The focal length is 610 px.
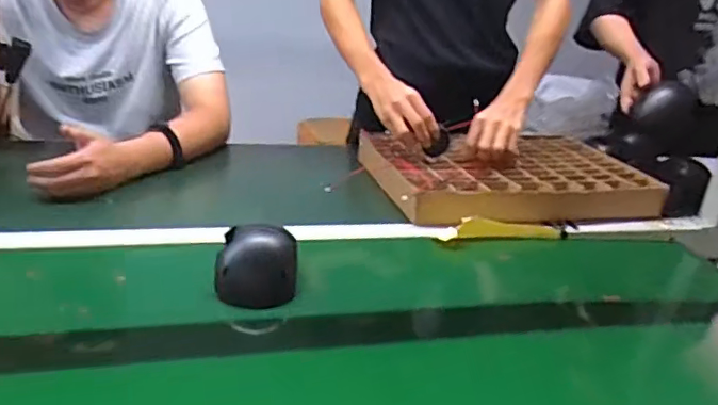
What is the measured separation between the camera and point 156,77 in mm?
1148

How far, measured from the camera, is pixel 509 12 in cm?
115.8

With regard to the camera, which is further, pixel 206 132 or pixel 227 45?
pixel 227 45

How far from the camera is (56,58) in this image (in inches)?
42.40

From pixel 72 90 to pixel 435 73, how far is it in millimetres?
657

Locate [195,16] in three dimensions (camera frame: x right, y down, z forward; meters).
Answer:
(-0.304, -0.346, 1.131)

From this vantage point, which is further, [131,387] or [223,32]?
[223,32]

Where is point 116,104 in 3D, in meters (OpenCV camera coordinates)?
(-0.457, -0.184, 1.147)

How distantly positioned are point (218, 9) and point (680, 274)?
1838 mm

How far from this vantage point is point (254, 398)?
1.09m

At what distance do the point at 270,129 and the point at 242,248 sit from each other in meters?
1.82

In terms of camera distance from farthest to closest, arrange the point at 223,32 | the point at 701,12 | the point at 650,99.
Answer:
the point at 223,32
the point at 701,12
the point at 650,99

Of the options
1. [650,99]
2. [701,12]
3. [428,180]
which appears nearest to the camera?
[428,180]

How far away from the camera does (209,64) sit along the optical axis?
3.667 feet

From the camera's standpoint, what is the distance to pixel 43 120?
1109 millimetres

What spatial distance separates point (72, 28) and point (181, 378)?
0.64 metres

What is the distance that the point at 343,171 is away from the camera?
3.966 ft

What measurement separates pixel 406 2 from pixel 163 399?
80.0 centimetres

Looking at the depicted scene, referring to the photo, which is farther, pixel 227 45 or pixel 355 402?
pixel 227 45

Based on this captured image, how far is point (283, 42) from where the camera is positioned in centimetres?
227.4

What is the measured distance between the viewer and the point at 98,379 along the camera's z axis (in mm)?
973

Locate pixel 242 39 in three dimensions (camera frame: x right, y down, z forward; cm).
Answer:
(-44.1, -61.4, 229.8)

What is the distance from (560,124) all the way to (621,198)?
3.051ft
